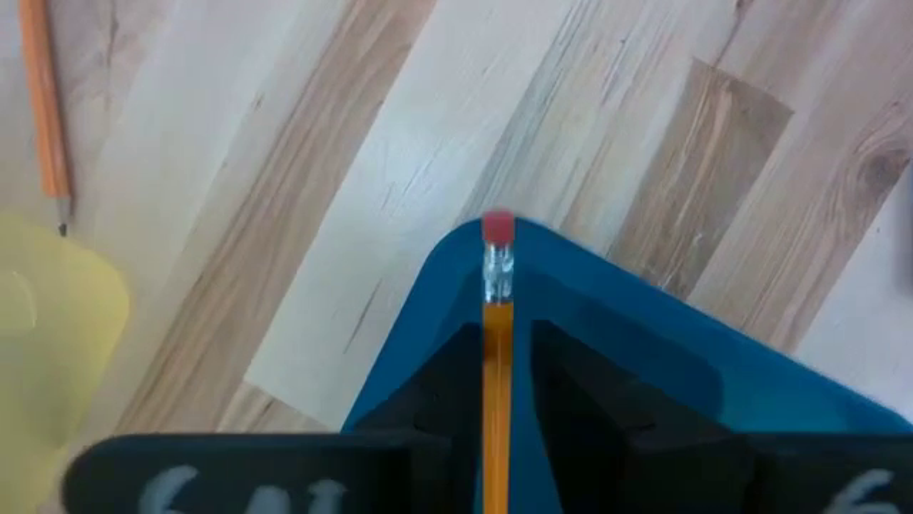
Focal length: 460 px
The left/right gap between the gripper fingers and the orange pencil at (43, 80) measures 164 mm to the left.
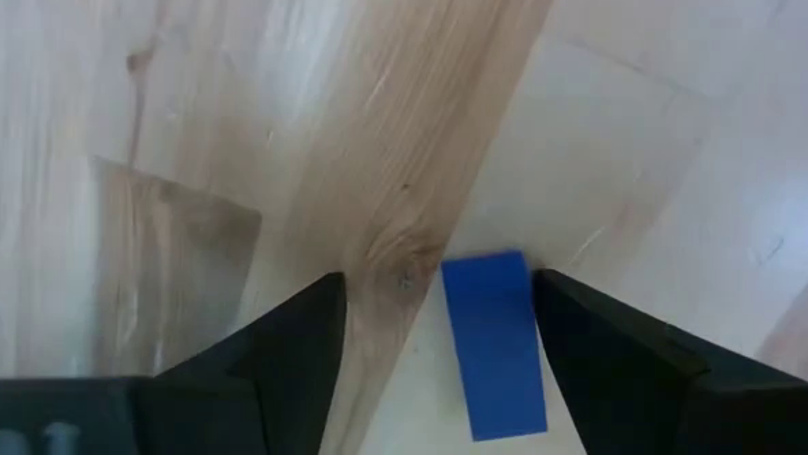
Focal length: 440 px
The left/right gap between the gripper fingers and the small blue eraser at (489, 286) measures 11 mm to the right.
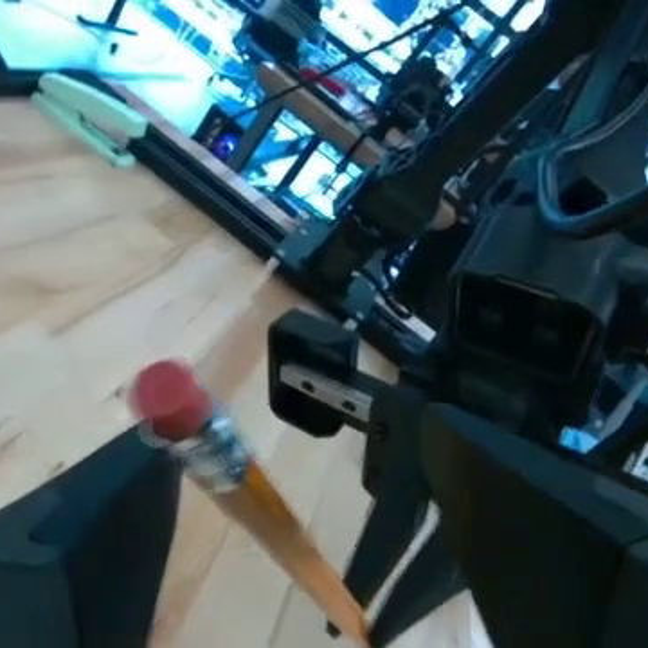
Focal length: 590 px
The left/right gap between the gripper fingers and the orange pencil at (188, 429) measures 17 mm to the left.
